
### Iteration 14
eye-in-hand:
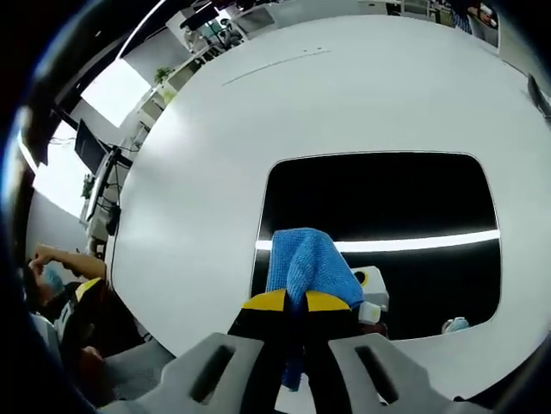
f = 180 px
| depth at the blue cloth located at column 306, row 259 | 11cm |
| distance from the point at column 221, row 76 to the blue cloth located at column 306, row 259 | 57cm |

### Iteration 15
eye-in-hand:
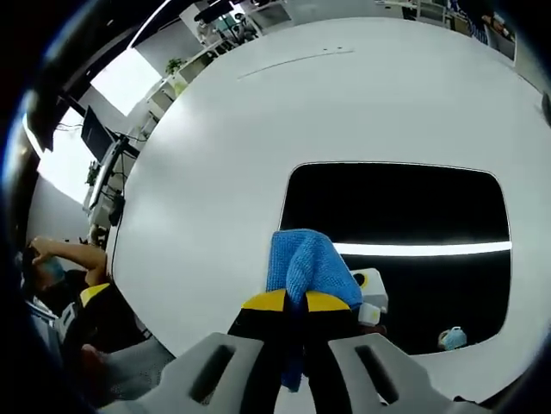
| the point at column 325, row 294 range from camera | 10cm |
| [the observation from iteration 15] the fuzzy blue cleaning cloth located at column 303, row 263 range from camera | 11cm |
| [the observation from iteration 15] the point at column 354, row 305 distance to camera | 10cm |
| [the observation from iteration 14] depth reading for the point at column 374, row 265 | 12cm |
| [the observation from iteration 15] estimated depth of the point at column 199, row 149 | 27cm |
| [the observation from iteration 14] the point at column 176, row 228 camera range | 22cm |
